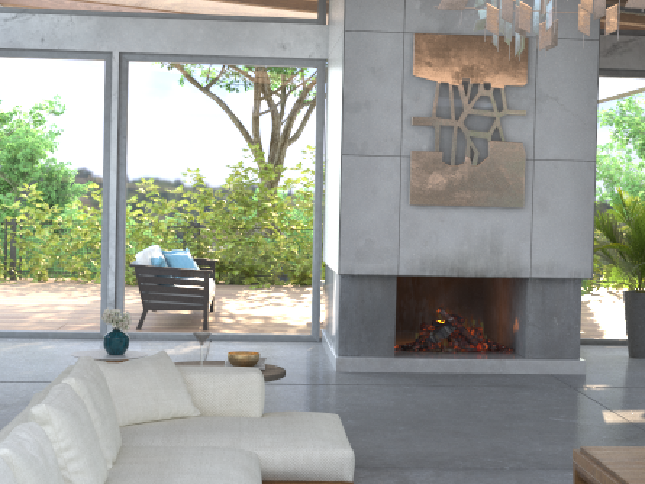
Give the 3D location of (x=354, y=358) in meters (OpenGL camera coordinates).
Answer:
(0.25, -0.92, -10.14)

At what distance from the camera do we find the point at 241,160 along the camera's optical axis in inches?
479

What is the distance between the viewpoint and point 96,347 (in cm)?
1147

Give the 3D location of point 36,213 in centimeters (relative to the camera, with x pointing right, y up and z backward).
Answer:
(-266, 26, -1209)

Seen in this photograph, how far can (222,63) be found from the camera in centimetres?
1210

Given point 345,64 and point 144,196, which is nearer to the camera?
point 345,64

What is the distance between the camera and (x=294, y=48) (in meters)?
12.1

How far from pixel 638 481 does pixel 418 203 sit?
5.51 meters

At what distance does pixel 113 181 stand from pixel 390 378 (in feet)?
12.2

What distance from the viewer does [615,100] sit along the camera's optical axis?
12.4m

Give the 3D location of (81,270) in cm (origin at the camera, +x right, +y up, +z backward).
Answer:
(-225, -26, -1213)

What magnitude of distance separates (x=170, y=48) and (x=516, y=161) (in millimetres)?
3713

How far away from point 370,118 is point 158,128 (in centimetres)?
280

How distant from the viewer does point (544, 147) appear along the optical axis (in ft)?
33.3

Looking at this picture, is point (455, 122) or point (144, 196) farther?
point (144, 196)

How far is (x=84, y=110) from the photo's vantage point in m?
12.1

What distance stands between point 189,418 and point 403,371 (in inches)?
167

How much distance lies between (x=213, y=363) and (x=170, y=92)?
5.43 metres

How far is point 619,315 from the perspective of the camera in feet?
40.8

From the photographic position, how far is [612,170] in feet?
40.6

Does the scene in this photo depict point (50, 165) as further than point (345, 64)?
Yes
